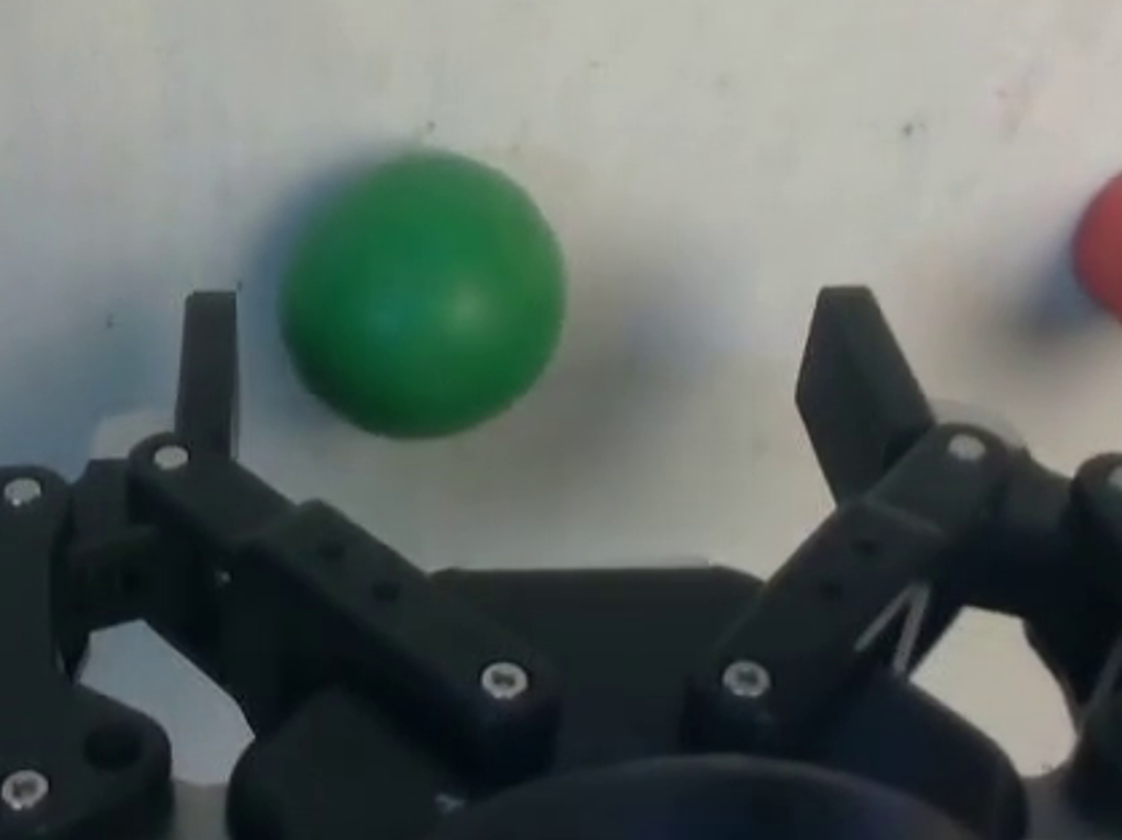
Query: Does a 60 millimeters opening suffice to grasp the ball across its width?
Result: Yes.
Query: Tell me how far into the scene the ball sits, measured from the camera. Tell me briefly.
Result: I'd estimate 235 millimeters.
